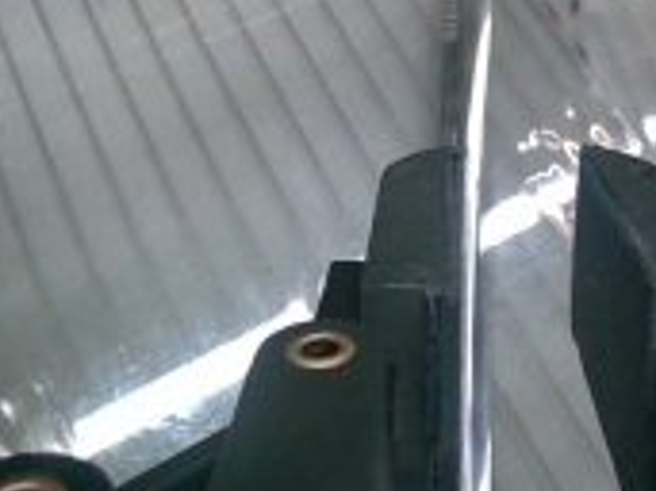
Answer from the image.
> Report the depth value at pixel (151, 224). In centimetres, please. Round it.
About 18 centimetres.
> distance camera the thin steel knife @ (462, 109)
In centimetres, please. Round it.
About 19 centimetres.
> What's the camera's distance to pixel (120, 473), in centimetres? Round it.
About 16 centimetres.
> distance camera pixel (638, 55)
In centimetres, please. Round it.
About 17 centimetres.
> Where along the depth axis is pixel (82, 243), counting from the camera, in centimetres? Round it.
About 18 centimetres.
